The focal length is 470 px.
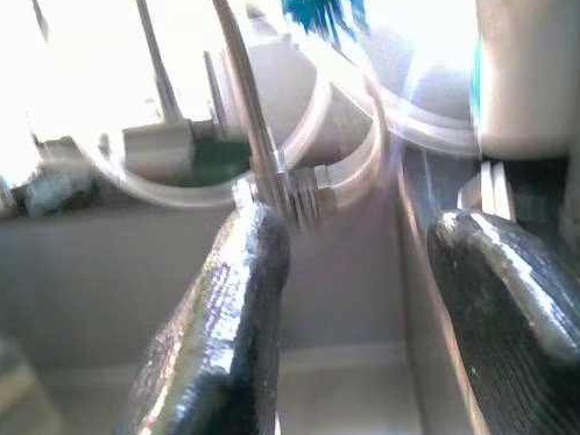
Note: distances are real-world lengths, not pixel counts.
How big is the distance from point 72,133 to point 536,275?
47.5 cm

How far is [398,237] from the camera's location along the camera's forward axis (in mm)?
433

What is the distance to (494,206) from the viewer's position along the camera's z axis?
271 millimetres

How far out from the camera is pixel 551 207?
0.982 ft

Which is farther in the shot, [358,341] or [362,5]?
[358,341]

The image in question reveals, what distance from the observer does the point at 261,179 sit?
1.032ft

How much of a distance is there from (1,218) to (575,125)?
0.547 m

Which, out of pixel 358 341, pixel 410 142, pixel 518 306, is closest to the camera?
pixel 518 306

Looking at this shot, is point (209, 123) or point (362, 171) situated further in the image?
point (209, 123)

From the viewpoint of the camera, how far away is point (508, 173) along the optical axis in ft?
1.143

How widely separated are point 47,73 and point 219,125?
0.169 metres

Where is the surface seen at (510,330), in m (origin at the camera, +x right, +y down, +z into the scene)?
(0.032, 0.016, 0.065)

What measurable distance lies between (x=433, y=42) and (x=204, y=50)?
21.0cm

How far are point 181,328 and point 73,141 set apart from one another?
1.518ft

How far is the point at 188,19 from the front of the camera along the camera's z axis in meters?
0.436

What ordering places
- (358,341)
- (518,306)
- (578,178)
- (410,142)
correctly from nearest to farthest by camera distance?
(518,306) → (578,178) → (410,142) → (358,341)

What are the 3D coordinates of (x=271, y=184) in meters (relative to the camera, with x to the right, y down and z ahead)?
(-0.012, -0.022, 0.315)

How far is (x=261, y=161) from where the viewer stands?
310 mm

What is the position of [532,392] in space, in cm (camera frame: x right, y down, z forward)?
(3.3, 2.4, 6.0)

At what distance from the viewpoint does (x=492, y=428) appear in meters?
0.070

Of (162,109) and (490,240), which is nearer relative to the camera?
(490,240)

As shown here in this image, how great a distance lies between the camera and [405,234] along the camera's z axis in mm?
363

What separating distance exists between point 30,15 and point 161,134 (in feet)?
0.501
